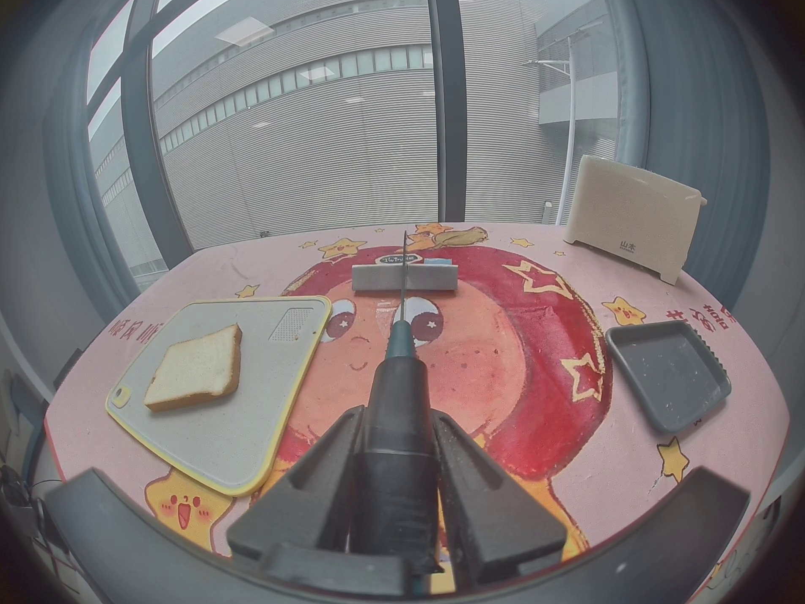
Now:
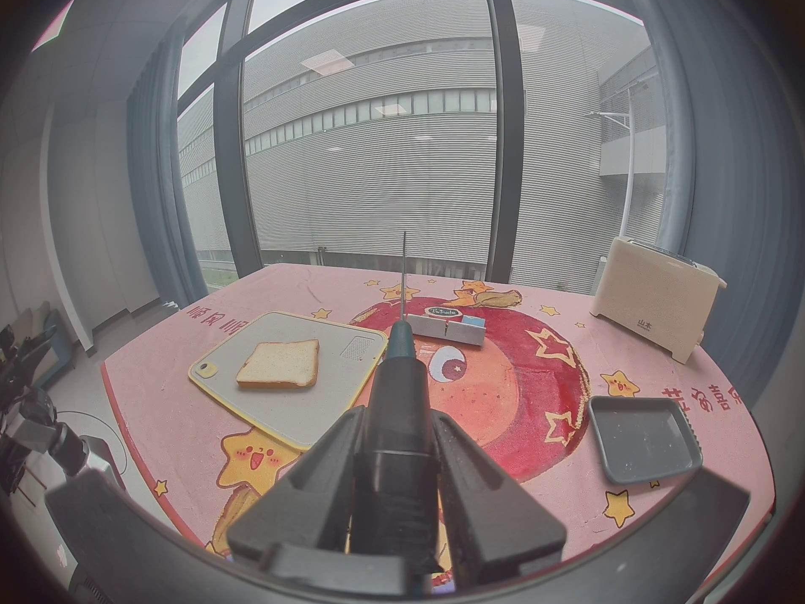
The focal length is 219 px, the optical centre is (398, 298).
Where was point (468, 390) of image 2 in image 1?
[453, 352]
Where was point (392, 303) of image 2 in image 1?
[333, 261]
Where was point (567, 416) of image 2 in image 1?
[587, 359]
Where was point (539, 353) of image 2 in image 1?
[527, 289]
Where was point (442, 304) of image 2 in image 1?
[395, 252]
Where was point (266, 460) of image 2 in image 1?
[195, 514]
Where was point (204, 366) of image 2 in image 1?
[119, 392]
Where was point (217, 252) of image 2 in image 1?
[148, 258]
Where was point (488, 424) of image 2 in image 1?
[494, 395]
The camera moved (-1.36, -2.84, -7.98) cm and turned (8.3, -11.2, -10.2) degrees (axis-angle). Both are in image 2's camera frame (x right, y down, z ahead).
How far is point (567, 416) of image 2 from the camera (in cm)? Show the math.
Match in image 1: (587, 359)
Lens distortion: too large to triangulate
Depth ≈ 18.0 cm
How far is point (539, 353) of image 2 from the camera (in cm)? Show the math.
Match in image 1: (527, 289)
Lens distortion: too large to triangulate
Depth ≈ 27.2 cm
